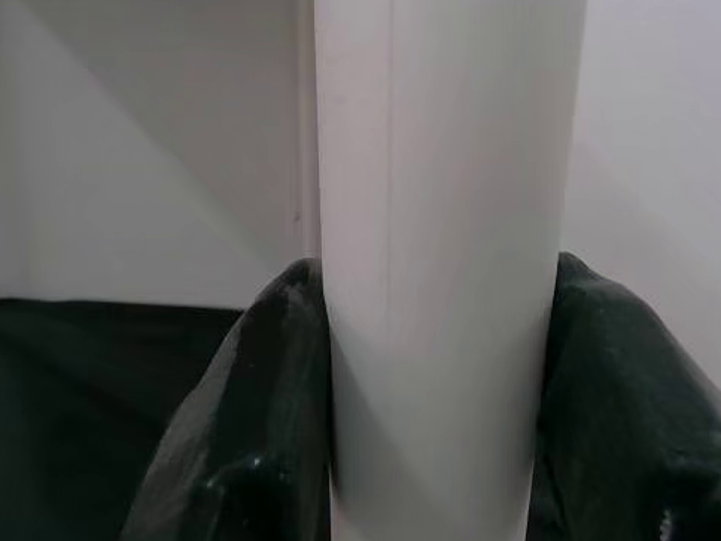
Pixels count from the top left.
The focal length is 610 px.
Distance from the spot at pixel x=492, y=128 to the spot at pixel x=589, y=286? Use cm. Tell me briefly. approx 2.6 centimetres
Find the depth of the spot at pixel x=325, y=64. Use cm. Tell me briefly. About 7.2 centimetres from the camera.
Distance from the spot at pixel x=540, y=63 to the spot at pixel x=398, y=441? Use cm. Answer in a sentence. That's roughly 4.9 centimetres.
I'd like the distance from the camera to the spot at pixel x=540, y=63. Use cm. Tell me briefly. 6.3 centimetres or so.
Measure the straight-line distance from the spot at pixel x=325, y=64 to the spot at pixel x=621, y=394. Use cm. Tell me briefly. About 5.0 centimetres apart.
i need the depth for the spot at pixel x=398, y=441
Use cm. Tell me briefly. 7.8 centimetres or so.
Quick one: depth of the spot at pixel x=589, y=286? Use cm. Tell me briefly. Around 7.6 centimetres.
